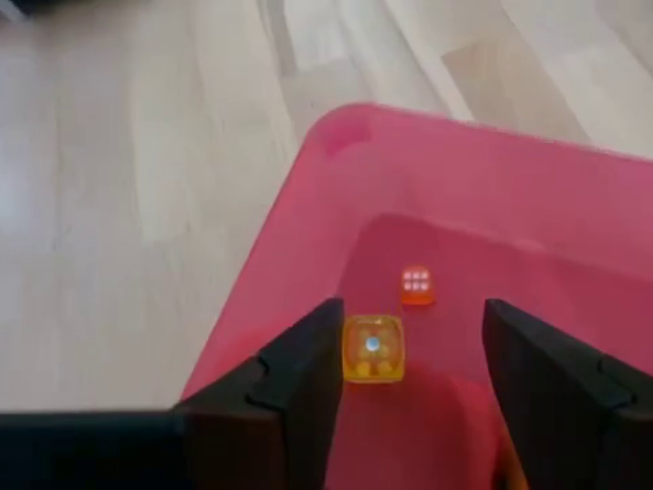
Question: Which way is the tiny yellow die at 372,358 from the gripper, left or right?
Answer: left

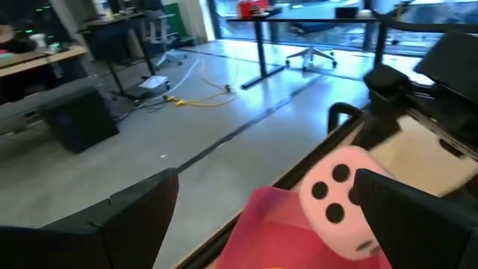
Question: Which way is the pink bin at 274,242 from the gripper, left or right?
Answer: right

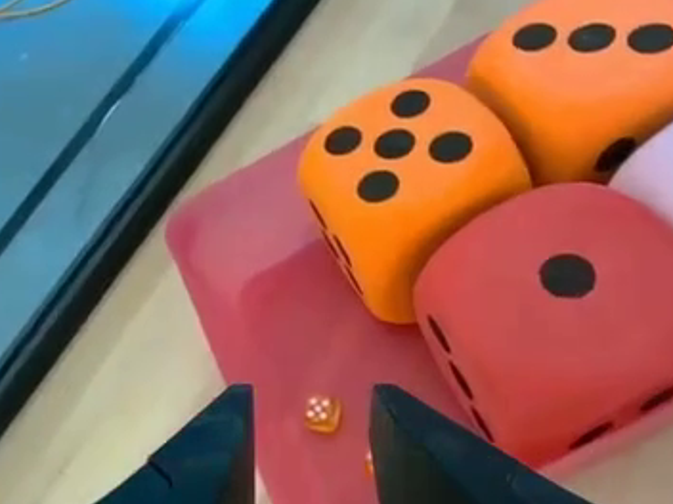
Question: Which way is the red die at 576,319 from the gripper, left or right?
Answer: right

